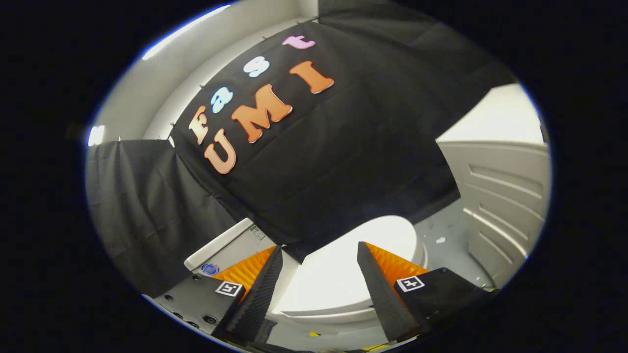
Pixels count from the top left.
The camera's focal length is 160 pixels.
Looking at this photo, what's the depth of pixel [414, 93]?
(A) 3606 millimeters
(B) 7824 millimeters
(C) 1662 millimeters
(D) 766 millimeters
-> D
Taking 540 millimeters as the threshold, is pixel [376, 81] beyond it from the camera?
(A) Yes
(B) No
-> A
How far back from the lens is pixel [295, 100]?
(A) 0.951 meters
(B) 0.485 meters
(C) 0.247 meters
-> A
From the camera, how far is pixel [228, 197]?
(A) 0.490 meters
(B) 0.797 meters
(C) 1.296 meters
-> C
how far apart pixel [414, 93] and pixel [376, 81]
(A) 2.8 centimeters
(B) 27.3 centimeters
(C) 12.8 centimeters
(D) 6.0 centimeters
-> B
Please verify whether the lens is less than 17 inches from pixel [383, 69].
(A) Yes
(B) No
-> B
